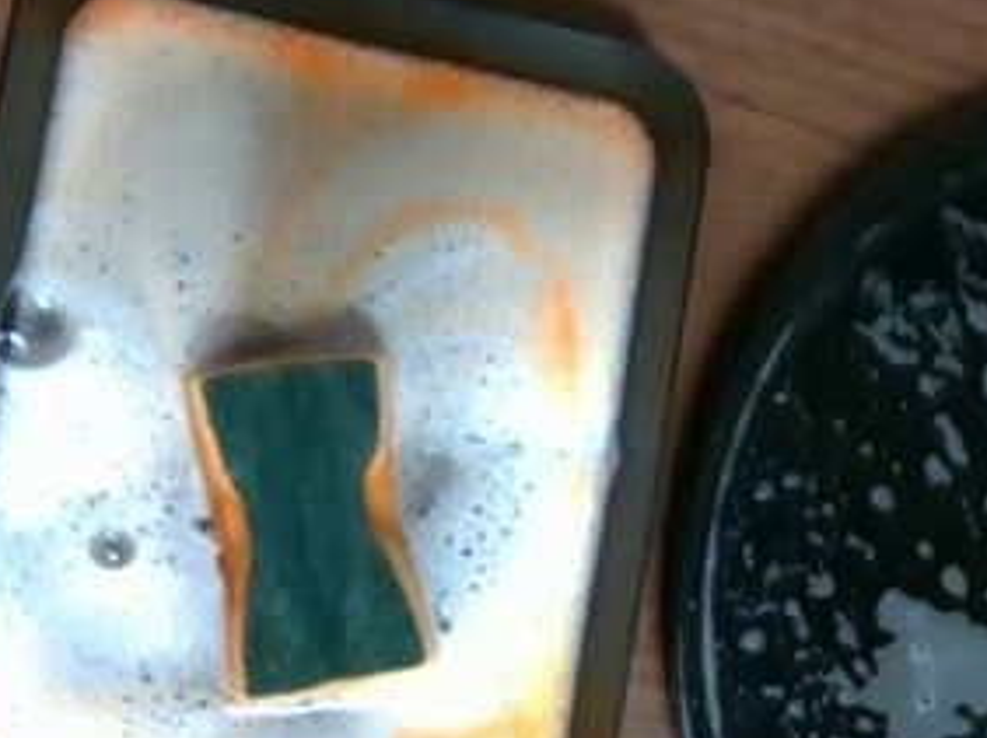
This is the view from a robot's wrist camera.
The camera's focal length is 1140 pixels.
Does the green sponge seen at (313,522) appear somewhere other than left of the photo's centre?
no
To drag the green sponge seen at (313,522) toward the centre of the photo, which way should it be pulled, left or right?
right
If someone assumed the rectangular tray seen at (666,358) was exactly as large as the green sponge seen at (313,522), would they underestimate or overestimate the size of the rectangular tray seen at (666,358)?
underestimate
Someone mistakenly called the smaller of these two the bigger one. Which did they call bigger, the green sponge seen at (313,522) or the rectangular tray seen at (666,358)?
the green sponge
